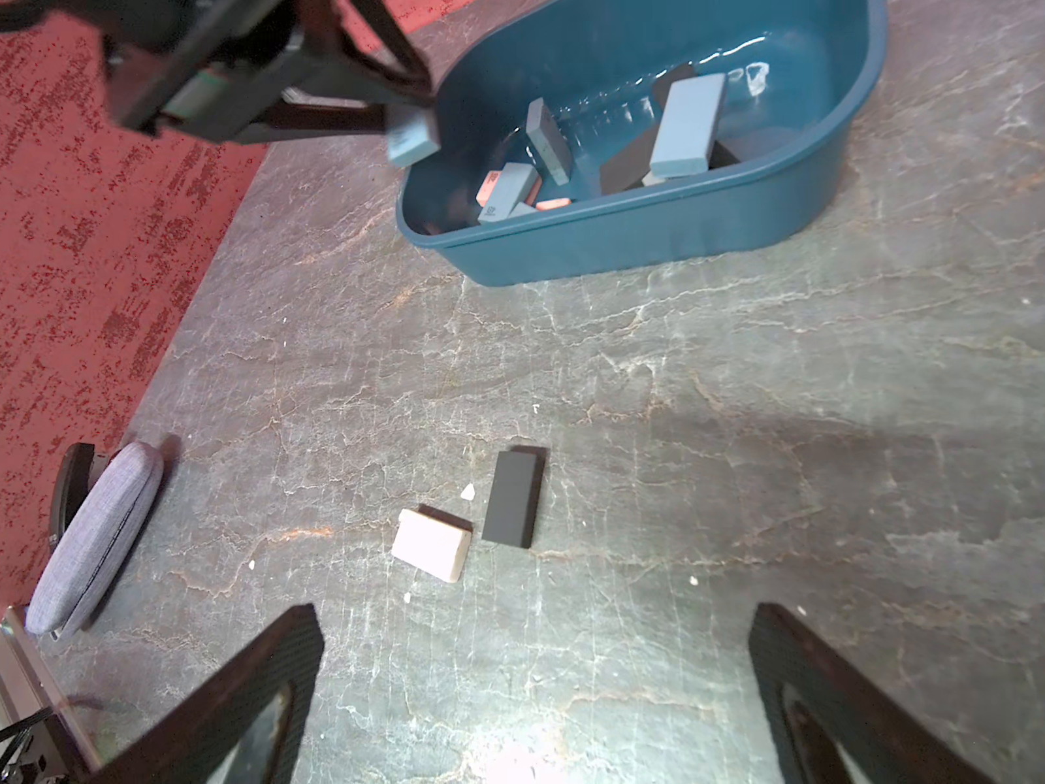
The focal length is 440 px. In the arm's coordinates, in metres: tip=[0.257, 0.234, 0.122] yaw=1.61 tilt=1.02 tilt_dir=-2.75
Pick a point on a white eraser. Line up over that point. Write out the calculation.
White eraser: pixel (432, 544)
Where the gripper would land: (668, 630)
Gap right in the picture ~ -0.120 m
Gap up in the picture ~ 0.038 m
Picture right, in the arm's axes = (cos(yaw), sin(yaw)) = (cos(1.61), sin(1.61)) = (-0.039, 0.999)
Picture up, in the arm's axes = (-sin(yaw), cos(yaw)) = (-0.999, -0.039)
Move = gap right * picture right + gap up * picture up = -0.120 * (-0.039, 0.999) + 0.038 * (-0.999, -0.039) = (-0.033, -0.121) m
New position = tip + move = (0.257, 0.234) + (-0.033, -0.121) = (0.224, 0.113) m
Distance to move = sqrt((-0.033)**2 + (-0.121)**2) = 0.125 m
Lined up before the move (within 0.02 m)? 0.125 >= 0.02, so no
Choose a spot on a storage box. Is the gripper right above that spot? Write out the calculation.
Storage box: pixel (627, 236)
Where the gripper would land: (668, 630)
Gap right in the picture ~ 0.011 m (measured in the arm's xy plane; from this camera angle, the point appears left of the landing spot)
Gap up in the picture ~ 0.160 m
Picture right, in the arm's axes = (cos(yaw), sin(yaw)) = (cos(1.61), sin(1.61)) = (-0.039, 0.999)
Picture up, in the arm's axes = (-sin(yaw), cos(yaw)) = (-0.999, -0.039)
Move = gap right * picture right + gap up * picture up = 0.011 * (-0.039, 0.999) + 0.160 * (-0.999, -0.039) = (-0.160, 0.005) m
New position = tip + move = (0.257, 0.234) + (-0.160, 0.005) = (0.097, 0.239) m
Distance to move = sqrt((-0.160)**2 + 0.005**2) = 0.160 m
Lined up (within 0.02 m)? 0.160 >= 0.02, so no
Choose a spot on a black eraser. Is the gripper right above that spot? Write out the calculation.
Black eraser: pixel (511, 498)
Where the gripper would land: (668, 630)
Gap right in the picture ~ -0.070 m
Gap up in the picture ~ 0.056 m
Picture right, in the arm's axes = (cos(yaw), sin(yaw)) = (cos(1.61), sin(1.61)) = (-0.039, 0.999)
Picture up, in the arm's axes = (-sin(yaw), cos(yaw)) = (-0.999, -0.039)
Move = gap right * picture right + gap up * picture up = -0.070 * (-0.039, 0.999) + 0.056 * (-0.999, -0.039) = (-0.053, -0.072) m
New position = tip + move = (0.257, 0.234) + (-0.053, -0.072) = (0.204, 0.162) m
Distance to move = sqrt((-0.053)**2 + (-0.072)**2) = 0.089 m
Lined up (within 0.02 m)? 0.089 >= 0.02, so no
